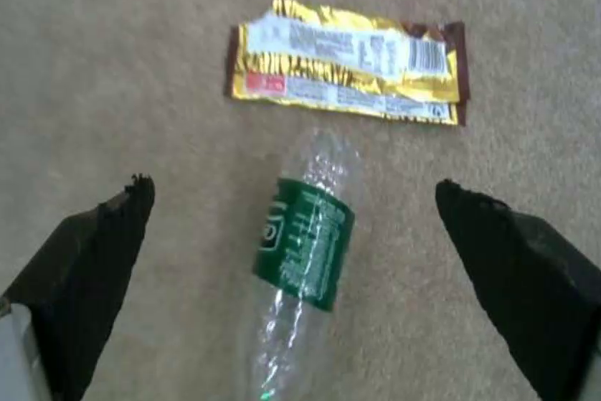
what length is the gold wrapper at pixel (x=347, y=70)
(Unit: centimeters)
21.0 centimeters

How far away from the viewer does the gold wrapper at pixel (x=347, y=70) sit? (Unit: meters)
0.321 meters

